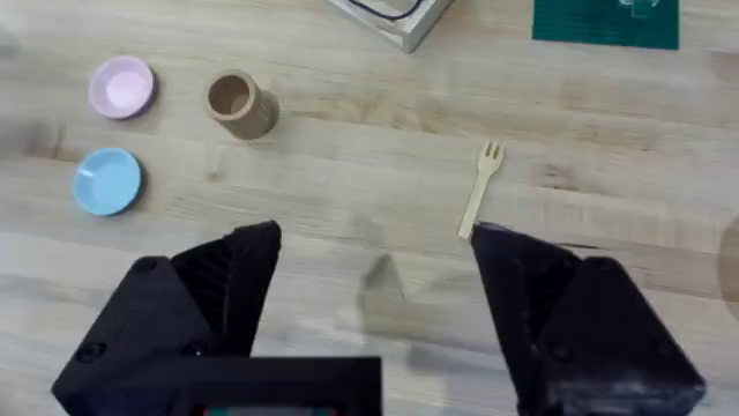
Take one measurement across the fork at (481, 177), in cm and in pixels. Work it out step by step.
Actual size ≈ 11.1 cm
Edge pixels: (458, 233), (497, 141)
Apparent size = √((497 - 458)² + (233 - 141)²) = 100 px
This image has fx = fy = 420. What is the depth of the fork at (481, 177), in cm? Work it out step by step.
Distance = focal length × actual size / apparent size = 420 × 11.1 / 100 = 46.6 cm
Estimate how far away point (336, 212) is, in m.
0.467
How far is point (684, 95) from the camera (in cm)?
46.4
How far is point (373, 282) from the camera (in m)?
0.449
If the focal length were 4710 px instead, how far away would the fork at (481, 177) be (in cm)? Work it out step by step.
Distance = focal length × actual size / apparent size = 4710 × 11.1 / 100 = 522.8 cm
